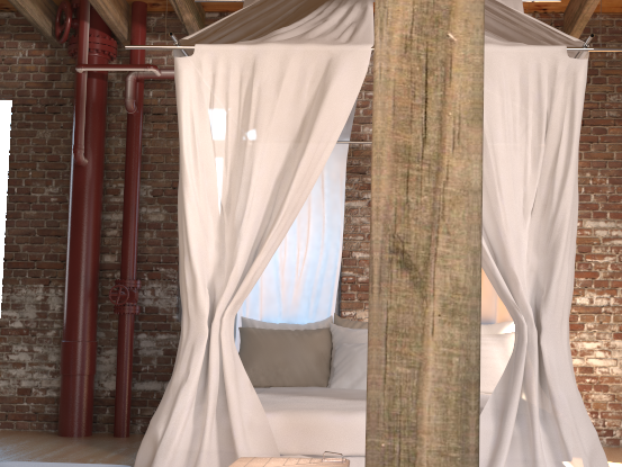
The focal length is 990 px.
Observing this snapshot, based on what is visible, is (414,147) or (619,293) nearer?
(414,147)

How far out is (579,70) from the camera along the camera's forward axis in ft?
13.9

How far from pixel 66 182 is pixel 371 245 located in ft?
19.3

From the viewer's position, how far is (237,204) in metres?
4.31

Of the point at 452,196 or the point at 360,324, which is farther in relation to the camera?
the point at 360,324

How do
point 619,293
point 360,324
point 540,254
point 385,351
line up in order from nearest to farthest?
1. point 385,351
2. point 540,254
3. point 360,324
4. point 619,293

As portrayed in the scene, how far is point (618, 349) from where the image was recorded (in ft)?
24.8

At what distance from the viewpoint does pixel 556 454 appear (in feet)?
13.5

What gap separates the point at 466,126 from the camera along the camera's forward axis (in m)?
2.56

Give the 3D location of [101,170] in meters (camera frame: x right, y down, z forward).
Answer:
(-1.63, -0.49, 7.77)

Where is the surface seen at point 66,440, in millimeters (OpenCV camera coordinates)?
(-1774, 1513, 7272)

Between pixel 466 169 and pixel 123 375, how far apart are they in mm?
5483

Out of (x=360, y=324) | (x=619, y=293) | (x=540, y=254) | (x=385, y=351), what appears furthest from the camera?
(x=619, y=293)

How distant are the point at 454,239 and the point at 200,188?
1.98 metres

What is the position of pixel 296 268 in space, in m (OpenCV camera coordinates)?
(-0.09, 0.23, 6.50)

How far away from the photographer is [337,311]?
7.81 metres

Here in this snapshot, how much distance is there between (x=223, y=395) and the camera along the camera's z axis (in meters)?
4.31

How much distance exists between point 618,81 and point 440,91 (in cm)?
563

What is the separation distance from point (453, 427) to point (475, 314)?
0.29m

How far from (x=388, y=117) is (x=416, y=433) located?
813 millimetres

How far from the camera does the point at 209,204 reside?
4.37 meters

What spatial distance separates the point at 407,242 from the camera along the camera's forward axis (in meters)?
2.54

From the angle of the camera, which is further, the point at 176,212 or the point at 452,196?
the point at 176,212
